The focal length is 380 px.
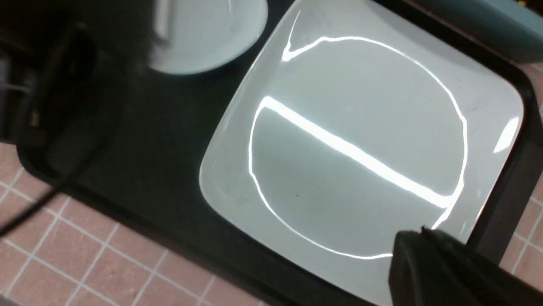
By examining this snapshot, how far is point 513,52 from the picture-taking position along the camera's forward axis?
1.211ft

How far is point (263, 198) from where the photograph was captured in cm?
35.0

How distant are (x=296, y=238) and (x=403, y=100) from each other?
0.17 metres

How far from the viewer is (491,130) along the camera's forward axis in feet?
1.22

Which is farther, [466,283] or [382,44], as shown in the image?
[382,44]

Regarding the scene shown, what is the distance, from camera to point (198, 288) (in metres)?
0.35

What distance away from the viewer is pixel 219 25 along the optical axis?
354 millimetres

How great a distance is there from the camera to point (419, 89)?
36.9cm

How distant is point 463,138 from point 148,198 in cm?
29.7

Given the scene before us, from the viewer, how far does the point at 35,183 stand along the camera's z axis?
1.097 ft

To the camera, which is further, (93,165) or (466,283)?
(93,165)

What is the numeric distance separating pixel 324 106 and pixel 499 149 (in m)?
0.17

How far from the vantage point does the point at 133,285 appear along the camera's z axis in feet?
1.13

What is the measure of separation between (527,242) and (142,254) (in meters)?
0.37

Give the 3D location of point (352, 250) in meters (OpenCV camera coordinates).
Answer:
(0.067, 0.082, 0.352)

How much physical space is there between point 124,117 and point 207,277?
0.16 metres

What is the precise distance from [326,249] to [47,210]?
24.6 cm

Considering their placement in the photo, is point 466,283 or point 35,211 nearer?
point 466,283

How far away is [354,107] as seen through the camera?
0.36m

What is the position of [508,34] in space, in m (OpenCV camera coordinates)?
(0.201, -0.110, 0.338)

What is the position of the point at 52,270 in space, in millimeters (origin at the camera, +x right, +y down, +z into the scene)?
(-195, 95, 332)
